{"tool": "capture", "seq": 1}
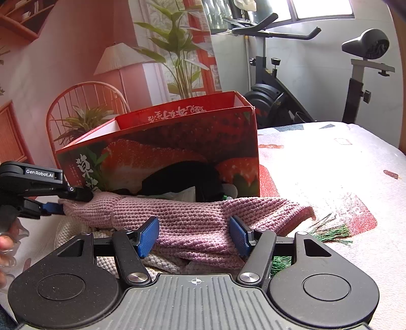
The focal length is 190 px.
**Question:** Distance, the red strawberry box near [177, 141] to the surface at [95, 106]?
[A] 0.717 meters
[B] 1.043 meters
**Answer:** A

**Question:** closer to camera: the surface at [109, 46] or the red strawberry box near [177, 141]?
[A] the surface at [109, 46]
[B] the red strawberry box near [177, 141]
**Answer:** B

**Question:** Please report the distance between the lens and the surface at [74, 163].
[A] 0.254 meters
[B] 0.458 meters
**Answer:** A

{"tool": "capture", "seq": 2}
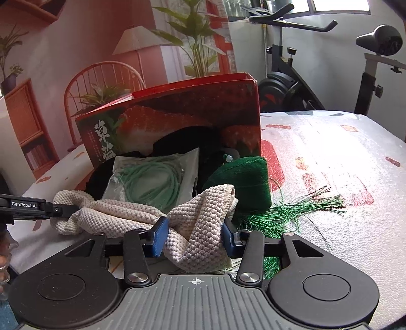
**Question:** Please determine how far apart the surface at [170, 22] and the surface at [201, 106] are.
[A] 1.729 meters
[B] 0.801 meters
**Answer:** B

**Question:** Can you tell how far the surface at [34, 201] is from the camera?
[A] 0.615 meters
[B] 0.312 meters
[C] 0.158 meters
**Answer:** C

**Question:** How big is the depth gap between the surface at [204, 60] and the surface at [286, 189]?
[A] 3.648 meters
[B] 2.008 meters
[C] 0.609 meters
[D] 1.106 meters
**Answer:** C

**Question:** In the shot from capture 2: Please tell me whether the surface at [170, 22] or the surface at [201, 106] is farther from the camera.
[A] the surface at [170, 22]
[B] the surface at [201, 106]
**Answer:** A

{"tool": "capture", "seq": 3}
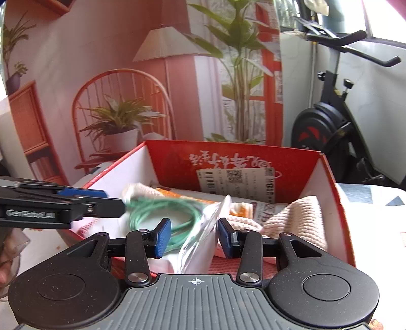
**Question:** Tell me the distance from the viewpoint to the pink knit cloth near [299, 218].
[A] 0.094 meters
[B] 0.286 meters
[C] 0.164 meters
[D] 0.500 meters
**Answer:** C

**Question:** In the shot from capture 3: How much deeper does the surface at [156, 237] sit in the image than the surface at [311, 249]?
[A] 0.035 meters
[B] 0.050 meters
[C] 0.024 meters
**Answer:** C

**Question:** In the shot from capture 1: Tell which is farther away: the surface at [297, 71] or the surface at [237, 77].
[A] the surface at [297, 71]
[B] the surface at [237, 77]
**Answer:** B

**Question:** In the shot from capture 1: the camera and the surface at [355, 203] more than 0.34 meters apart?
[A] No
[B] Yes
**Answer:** A

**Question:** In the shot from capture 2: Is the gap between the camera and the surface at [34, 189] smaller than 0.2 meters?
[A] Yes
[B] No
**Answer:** B

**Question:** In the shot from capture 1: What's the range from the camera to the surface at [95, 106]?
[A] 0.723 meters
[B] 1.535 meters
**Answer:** A

